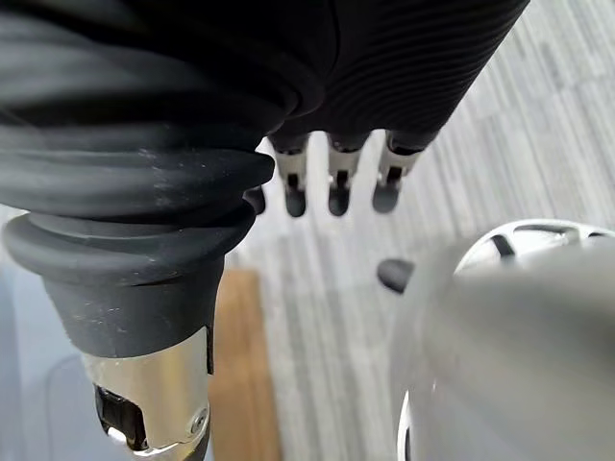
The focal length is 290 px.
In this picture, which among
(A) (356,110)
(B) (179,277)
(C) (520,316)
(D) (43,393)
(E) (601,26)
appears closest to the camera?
(B) (179,277)

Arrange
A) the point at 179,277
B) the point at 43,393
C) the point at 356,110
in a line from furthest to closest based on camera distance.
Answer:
1. the point at 43,393
2. the point at 356,110
3. the point at 179,277

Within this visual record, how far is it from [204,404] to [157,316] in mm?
47

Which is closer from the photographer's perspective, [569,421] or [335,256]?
[569,421]

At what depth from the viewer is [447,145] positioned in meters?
0.548

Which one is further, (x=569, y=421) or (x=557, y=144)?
(x=557, y=144)

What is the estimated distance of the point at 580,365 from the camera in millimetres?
99

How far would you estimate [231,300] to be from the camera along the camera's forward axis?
2.182 ft

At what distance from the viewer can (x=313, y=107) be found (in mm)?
75

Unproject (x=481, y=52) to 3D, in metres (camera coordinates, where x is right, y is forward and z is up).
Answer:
(0.046, 0.073, 0.048)

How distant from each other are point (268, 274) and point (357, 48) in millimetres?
642

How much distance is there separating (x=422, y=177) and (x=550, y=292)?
46.5 centimetres

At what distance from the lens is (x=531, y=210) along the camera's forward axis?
0.489 meters

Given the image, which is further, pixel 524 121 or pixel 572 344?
pixel 524 121

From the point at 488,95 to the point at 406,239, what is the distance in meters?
0.297

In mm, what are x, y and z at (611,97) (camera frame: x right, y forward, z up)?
(505, 456, 237)

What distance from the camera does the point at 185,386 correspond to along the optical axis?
0.085 m

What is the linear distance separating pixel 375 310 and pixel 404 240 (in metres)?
0.150

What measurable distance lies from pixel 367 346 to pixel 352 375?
0.069m

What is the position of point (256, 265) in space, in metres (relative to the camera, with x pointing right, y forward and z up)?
(-0.107, 0.708, -0.054)

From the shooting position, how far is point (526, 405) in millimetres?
108

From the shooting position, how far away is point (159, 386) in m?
0.080

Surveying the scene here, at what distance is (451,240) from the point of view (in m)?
0.534
